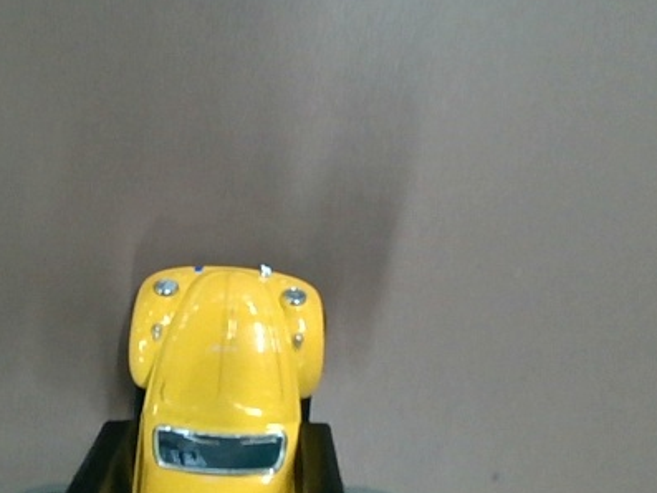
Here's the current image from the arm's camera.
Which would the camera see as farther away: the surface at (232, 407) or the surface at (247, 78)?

surface at (247, 78)

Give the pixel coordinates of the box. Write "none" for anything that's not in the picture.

none

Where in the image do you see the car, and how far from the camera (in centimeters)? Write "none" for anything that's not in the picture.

(220, 464), 13.5 centimeters

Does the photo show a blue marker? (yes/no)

No.

